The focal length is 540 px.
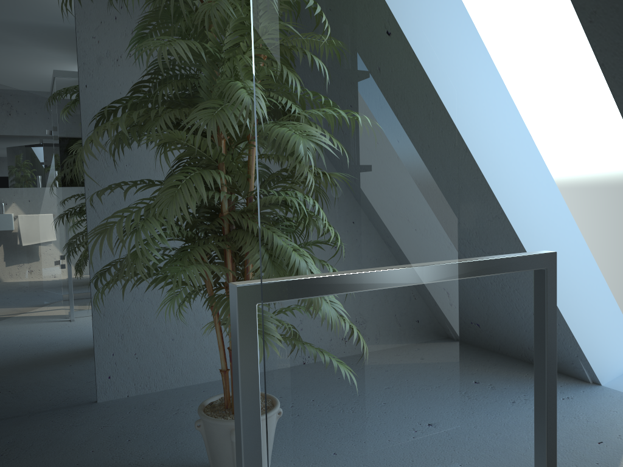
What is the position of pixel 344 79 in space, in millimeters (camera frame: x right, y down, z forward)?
(41, -190, 667)

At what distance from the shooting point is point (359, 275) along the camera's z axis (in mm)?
690

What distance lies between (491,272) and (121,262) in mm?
1464

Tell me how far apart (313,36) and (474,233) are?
36 cm

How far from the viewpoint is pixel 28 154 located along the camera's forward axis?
2489 millimetres

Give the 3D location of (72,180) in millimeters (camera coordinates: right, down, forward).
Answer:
(-1144, -251, 2578)

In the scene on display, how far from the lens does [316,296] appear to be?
66cm

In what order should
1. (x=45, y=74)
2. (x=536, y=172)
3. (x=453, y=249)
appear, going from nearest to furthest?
(x=453, y=249), (x=536, y=172), (x=45, y=74)

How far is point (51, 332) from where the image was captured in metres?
2.57

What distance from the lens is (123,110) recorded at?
1805 millimetres

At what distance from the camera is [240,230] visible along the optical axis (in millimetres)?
1733

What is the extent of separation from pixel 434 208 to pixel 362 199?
0.12 meters

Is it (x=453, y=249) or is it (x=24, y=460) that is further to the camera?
(x=24, y=460)

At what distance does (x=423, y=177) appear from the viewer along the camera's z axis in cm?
73

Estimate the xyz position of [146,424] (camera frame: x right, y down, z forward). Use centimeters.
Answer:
(-73, 84, 239)

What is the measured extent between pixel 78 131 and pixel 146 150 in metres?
0.32

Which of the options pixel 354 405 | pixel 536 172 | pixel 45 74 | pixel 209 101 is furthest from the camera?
pixel 45 74

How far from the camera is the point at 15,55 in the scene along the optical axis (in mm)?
2447

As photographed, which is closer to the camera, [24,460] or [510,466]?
[510,466]

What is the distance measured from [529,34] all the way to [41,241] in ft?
7.77

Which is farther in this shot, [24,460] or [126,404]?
[126,404]

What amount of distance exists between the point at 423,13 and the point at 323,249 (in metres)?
0.34

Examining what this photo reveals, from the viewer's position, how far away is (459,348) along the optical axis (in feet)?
2.54
